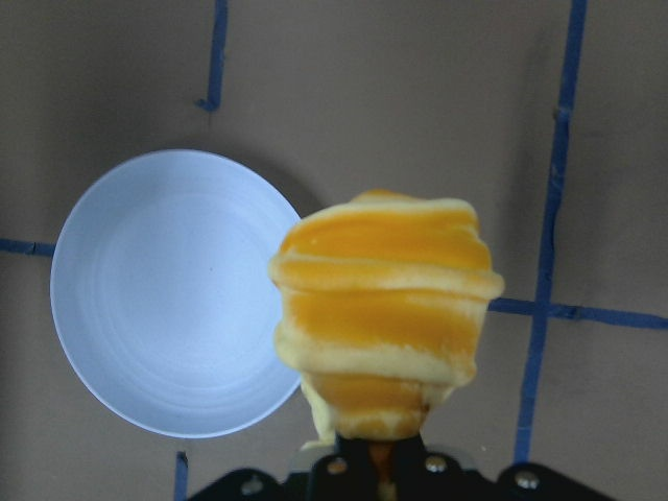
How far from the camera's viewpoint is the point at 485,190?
1.075 feet

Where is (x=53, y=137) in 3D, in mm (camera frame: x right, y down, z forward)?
(-213, -87, 366)

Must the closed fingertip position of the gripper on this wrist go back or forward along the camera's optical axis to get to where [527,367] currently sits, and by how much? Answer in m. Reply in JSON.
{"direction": "forward", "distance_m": 0.174}

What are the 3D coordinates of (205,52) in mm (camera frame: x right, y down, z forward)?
(-93, -142, 344)

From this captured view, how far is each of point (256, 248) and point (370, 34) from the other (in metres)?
0.166

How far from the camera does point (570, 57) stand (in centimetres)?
31.4

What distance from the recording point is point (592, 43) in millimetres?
312

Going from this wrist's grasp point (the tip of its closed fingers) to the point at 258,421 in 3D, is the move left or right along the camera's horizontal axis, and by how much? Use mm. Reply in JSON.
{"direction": "left", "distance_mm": 65}

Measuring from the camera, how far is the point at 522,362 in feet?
1.097

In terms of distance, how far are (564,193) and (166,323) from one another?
29.5cm

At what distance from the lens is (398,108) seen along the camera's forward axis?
330 mm

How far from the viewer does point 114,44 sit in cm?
35.3

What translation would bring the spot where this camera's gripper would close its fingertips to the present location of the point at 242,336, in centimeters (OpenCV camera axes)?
(-7.9, 0.3, 19.1)

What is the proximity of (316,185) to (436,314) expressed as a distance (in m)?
0.227

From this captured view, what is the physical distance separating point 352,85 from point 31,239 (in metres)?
0.272

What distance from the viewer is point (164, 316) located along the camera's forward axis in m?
0.361

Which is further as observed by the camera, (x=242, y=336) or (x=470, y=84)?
(x=242, y=336)

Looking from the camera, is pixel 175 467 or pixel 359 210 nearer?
pixel 359 210

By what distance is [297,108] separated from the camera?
339mm

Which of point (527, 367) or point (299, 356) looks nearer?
point (299, 356)

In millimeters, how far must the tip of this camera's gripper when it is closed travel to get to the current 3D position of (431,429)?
205

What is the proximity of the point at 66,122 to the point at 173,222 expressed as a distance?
0.114 meters

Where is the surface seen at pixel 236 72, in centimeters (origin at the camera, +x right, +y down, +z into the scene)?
(-7.0, -12.7, 34.3)

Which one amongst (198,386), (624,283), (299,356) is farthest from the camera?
(198,386)

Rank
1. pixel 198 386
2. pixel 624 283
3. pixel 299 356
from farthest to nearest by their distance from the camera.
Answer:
pixel 198 386 > pixel 624 283 > pixel 299 356

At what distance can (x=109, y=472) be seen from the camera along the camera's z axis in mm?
381

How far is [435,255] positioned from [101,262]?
30.5 centimetres
